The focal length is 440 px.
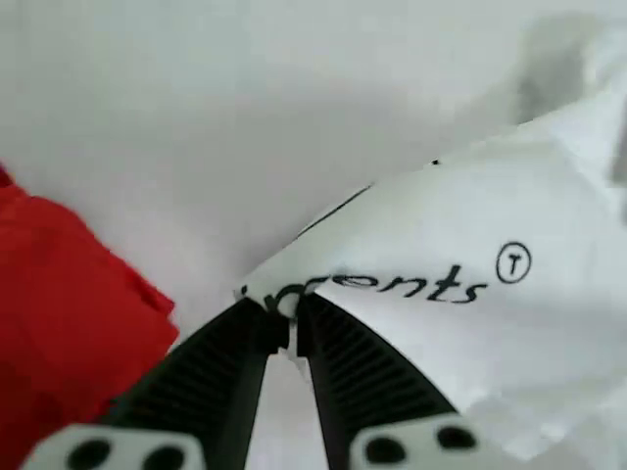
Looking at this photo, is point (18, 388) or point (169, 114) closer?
point (18, 388)

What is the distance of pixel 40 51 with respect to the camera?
0.795 feet

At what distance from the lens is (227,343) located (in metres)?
0.105

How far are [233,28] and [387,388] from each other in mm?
212

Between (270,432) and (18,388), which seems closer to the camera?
(18,388)

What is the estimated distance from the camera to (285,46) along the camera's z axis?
0.237 m

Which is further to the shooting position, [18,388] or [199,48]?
[199,48]

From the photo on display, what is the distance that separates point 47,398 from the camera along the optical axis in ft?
0.640

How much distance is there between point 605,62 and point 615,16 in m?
0.025

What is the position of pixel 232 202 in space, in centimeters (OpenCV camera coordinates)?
(-4.4, -1.8, 24.3)

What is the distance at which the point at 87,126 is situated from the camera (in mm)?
244

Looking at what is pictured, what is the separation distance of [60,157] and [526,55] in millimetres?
256

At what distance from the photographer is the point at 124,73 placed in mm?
241

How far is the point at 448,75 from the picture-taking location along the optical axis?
0.769 ft

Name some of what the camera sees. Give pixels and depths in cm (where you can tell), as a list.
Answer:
- white shirt (460, 294)
- red shirt (70, 323): 20.6 cm

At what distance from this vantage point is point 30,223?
0.213m

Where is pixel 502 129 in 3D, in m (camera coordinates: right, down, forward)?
(0.100, -0.055, 0.235)

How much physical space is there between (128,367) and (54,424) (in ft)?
0.128
